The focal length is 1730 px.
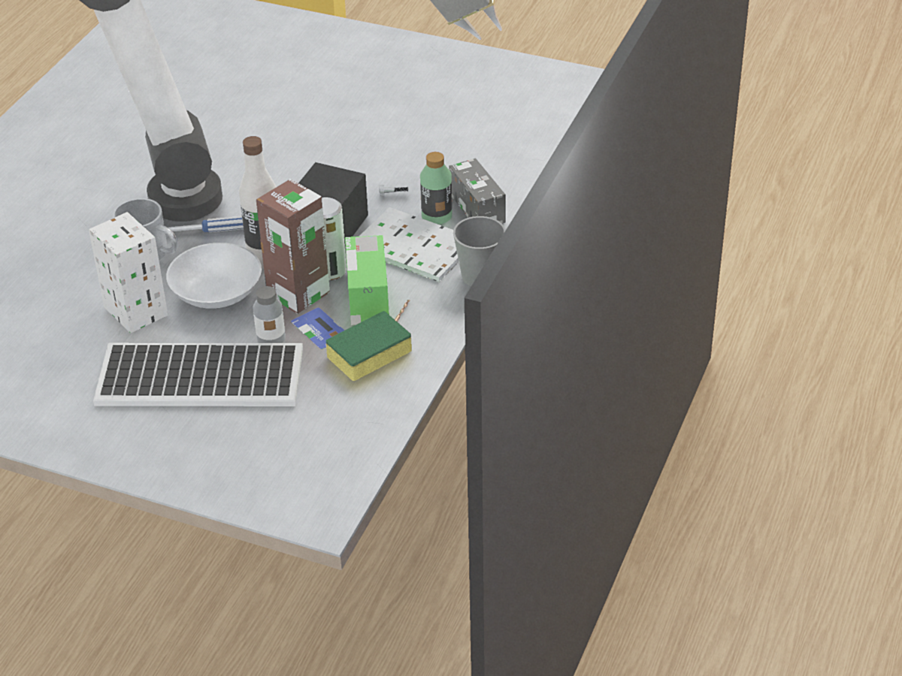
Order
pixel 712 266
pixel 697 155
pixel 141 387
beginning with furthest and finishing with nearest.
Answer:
1. pixel 712 266
2. pixel 697 155
3. pixel 141 387

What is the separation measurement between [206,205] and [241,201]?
0.604ft

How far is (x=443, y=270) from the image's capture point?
9.165 ft

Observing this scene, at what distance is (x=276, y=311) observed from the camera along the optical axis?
8.662ft

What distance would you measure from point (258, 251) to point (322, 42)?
2.289ft

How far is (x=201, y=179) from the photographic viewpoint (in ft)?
9.465

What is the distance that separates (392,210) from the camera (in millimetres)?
2916

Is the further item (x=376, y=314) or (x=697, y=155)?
(x=697, y=155)

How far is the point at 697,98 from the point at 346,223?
0.611 meters

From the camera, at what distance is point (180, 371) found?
2618mm

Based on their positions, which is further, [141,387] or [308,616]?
[308,616]

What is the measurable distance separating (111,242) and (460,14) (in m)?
0.704

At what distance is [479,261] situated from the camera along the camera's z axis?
8.956ft

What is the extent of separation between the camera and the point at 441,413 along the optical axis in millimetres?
3511

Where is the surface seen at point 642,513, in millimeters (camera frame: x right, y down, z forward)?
(362, 332, 3276)

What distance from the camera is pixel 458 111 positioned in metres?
3.156

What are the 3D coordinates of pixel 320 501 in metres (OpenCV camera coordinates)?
(-0.183, 0.229, 2.429)

